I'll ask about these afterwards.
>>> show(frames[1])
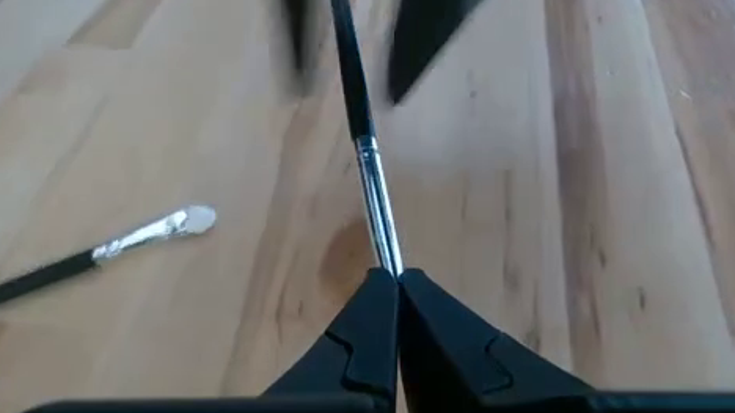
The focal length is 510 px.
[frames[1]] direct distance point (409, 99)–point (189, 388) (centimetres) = 12.9
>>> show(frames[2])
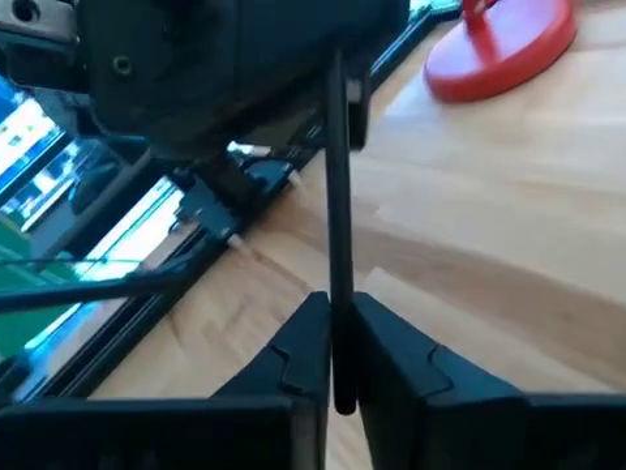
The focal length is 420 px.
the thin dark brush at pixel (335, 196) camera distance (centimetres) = 9.9
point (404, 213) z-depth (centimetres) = 37.3
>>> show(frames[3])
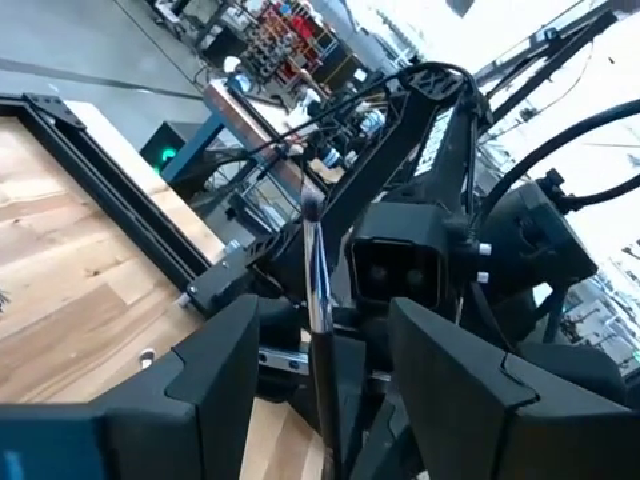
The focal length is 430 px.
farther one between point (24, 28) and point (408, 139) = point (24, 28)
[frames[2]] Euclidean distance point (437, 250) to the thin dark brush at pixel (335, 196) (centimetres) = 24.2
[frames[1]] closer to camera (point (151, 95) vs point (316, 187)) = point (316, 187)
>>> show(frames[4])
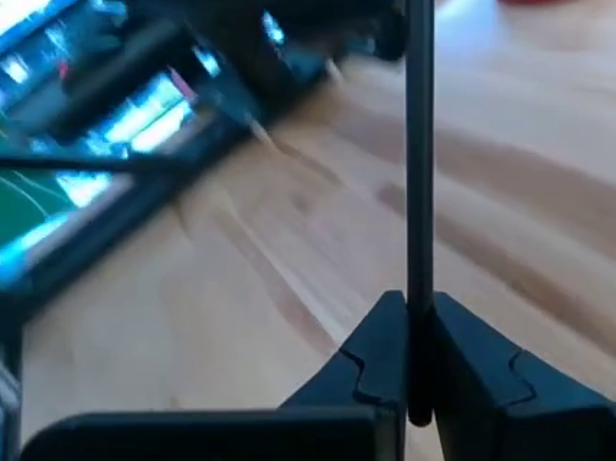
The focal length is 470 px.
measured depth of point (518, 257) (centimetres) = 24.4
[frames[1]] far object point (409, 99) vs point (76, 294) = point (409, 99)
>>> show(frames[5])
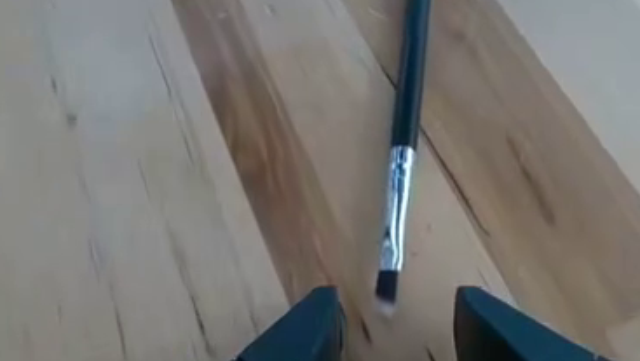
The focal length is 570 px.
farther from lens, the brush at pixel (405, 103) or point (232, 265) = brush at pixel (405, 103)
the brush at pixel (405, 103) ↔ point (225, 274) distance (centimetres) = 5.9
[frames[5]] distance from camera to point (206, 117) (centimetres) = 13.2
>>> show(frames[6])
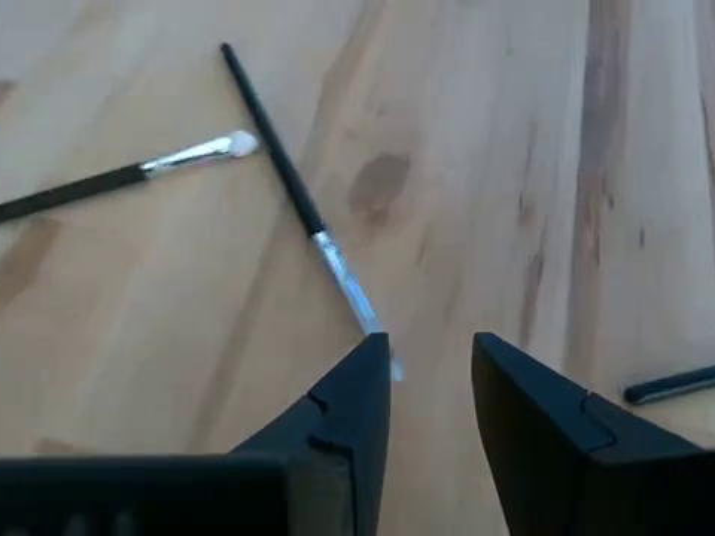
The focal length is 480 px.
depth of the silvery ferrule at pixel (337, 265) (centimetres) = 14.8
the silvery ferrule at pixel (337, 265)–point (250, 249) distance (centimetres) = 2.8
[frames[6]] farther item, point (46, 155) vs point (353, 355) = point (46, 155)
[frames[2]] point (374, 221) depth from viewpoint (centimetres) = 39.0
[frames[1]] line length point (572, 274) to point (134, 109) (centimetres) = 17.1
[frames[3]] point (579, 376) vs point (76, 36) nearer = point (579, 376)
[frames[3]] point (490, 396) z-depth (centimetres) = 6.5
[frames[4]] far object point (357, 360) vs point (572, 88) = point (572, 88)
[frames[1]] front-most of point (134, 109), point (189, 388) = point (189, 388)
